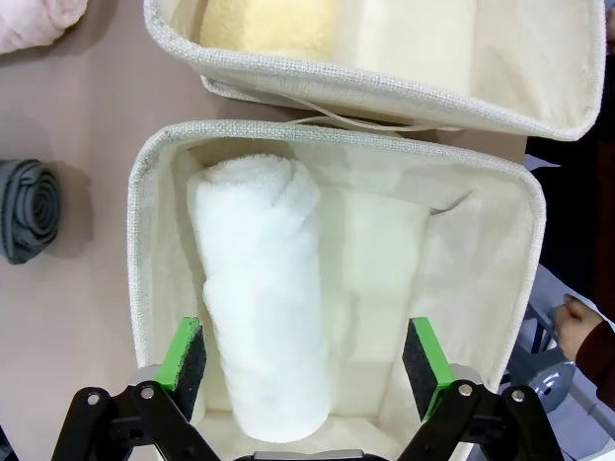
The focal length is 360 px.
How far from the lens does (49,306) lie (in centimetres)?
28.1

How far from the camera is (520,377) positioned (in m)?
0.990

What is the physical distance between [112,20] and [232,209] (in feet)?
0.659

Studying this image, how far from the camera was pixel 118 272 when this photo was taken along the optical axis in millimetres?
278

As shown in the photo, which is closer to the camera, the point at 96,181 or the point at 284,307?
the point at 284,307

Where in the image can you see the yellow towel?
[266,22]

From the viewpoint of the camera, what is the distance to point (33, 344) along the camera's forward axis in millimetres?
290

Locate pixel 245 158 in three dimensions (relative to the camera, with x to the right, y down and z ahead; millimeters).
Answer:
(-34, -39, 191)

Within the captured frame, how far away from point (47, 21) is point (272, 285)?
0.249 m

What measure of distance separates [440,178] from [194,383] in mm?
200

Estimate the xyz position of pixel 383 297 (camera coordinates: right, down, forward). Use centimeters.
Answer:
(6.6, 5.8, 30.2)

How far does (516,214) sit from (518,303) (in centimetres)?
5.5

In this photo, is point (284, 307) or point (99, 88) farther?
point (99, 88)

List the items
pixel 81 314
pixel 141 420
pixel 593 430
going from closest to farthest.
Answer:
pixel 141 420
pixel 81 314
pixel 593 430

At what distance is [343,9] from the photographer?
236mm

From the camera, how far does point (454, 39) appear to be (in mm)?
246

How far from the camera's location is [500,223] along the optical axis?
0.699 feet

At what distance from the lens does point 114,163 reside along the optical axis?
0.255m

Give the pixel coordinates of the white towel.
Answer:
(262, 312)
